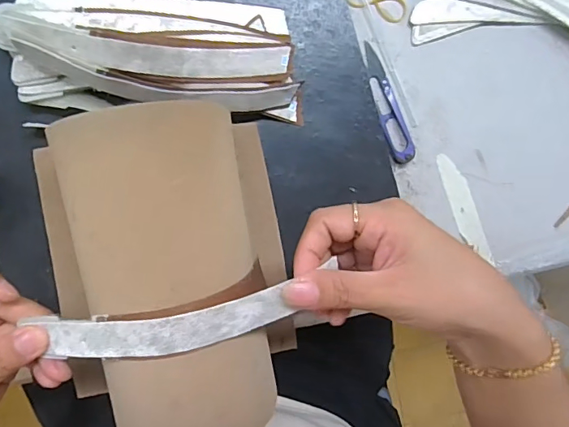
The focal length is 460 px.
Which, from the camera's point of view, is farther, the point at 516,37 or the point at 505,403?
the point at 516,37

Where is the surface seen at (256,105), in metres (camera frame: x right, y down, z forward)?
(-0.020, -0.077, 0.329)

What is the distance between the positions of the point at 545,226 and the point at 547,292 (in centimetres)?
20.1

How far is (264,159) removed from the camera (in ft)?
1.119

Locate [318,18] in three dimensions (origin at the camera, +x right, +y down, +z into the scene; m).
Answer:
(0.025, -0.147, 0.351)

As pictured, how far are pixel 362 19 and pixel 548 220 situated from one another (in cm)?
23.3

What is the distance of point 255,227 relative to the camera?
327mm

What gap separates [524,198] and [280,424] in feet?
0.916

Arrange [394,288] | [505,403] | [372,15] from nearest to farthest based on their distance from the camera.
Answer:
[394,288] → [505,403] → [372,15]

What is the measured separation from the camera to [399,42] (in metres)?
0.384

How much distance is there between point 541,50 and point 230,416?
0.377 m

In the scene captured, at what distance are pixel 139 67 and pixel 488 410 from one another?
307 millimetres

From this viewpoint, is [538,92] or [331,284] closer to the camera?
[331,284]

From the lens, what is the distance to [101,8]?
31.4 cm

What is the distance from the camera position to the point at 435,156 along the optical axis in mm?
395

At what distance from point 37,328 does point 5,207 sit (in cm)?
13.4

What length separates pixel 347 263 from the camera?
0.931ft

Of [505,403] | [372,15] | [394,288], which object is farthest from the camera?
[372,15]

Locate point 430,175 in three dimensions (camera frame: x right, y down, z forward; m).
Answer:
(0.121, -0.031, 0.394)

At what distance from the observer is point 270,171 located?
0.348 m

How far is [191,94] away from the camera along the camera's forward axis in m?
0.307

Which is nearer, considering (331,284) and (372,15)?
(331,284)

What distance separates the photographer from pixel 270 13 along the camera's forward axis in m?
0.343
